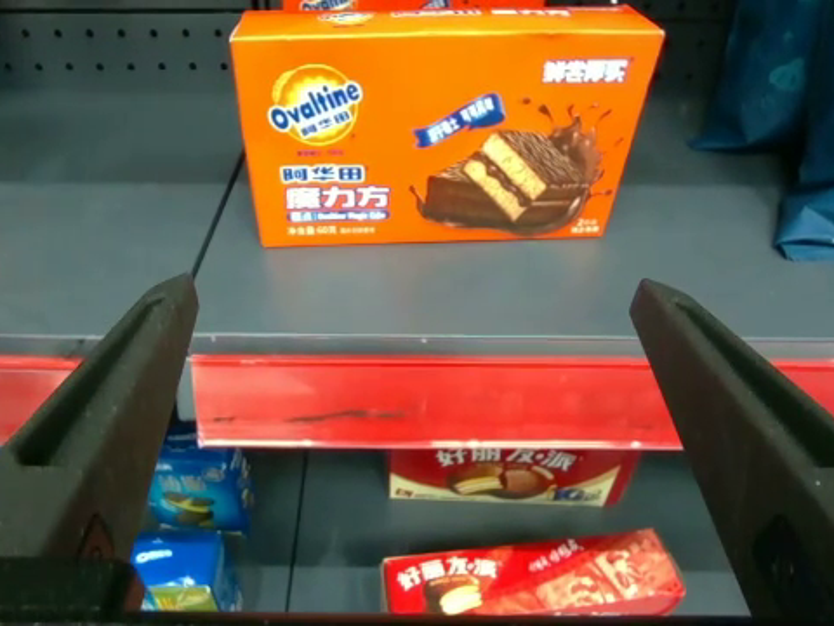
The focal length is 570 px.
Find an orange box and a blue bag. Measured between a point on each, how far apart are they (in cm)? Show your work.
Orange box: pixel (440, 122), depth ≈ 30.1 cm
Blue bag: pixel (756, 110), depth ≈ 38.2 cm
Difference in the image plane ≈ 22.6 cm
Depth difference = 38.2 − 30.1 = 8.1 cm
Total distance = √(difference in the image plane² + depth difference²) = √(22.6² + 8.1²) = 24.0 cm
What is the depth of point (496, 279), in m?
0.297
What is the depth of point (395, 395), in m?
0.257
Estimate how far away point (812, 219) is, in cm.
30.9
